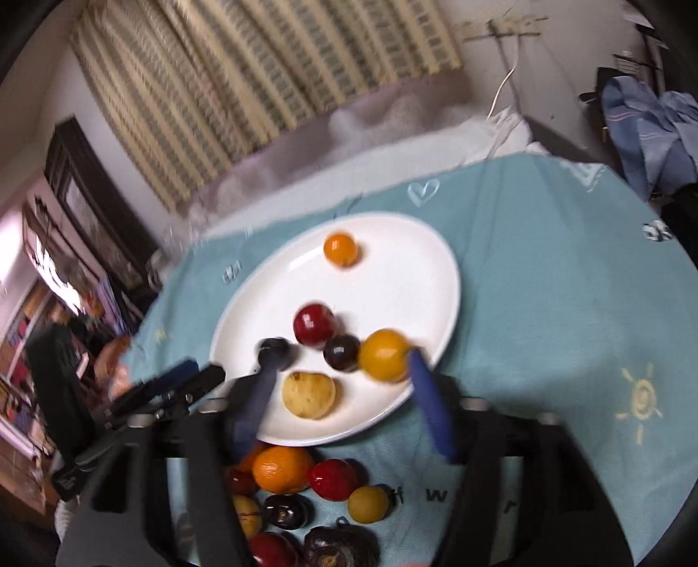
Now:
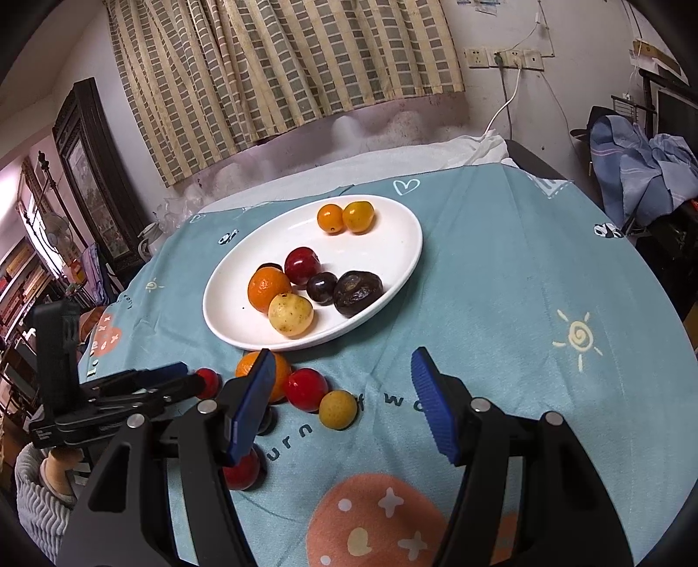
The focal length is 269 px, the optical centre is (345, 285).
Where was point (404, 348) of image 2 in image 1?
hidden
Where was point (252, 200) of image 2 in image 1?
[255, 220]
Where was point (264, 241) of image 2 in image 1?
[269, 284]
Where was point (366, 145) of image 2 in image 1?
[367, 137]
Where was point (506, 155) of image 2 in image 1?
[531, 139]
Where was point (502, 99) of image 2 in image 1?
[503, 69]
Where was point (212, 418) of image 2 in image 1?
on the gripper
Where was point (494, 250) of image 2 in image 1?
[546, 284]
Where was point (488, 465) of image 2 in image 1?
on the gripper
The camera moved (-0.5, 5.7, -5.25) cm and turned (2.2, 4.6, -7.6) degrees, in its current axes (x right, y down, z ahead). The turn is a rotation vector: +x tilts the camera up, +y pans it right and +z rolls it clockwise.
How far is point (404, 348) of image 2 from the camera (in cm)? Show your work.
In image 1: hidden, so can't triangulate
Estimated depth ≈ 19.8 cm
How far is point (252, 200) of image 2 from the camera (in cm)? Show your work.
In image 1: (255, 220)
Lens distortion: too large to triangulate
Estimated depth ≈ 62.0 cm
